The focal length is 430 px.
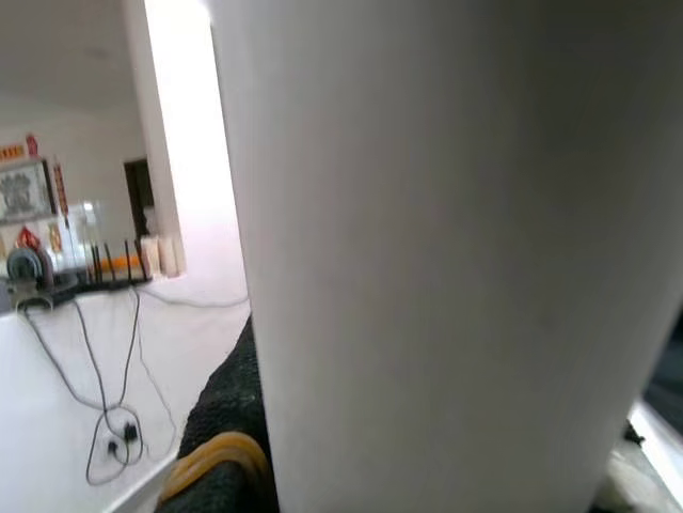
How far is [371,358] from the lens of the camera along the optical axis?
5.4cm

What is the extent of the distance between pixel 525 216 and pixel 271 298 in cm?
3.3

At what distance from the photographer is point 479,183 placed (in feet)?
0.148

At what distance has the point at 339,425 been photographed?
0.058 metres

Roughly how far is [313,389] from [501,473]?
3.0 cm

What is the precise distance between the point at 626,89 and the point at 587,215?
1.3cm

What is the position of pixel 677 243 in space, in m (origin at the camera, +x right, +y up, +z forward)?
(0.038, 0.001, 0.048)

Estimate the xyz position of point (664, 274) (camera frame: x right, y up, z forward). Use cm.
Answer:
(3.7, -0.3, 4.9)

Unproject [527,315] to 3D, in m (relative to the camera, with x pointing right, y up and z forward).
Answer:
(0.021, -0.007, 0.049)

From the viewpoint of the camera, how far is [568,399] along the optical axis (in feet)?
0.179

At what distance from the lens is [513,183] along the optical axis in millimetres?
44

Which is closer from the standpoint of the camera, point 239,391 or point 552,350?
point 552,350

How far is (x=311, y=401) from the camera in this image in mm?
59

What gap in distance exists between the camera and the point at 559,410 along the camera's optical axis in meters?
0.055

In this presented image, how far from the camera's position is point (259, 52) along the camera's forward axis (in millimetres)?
48

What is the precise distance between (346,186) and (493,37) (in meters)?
0.020

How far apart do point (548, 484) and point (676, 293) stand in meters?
0.032

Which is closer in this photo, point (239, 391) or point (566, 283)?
point (566, 283)

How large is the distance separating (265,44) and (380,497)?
6.3 cm

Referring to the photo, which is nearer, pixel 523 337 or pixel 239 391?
pixel 523 337

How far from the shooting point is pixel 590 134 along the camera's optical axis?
4.3 centimetres
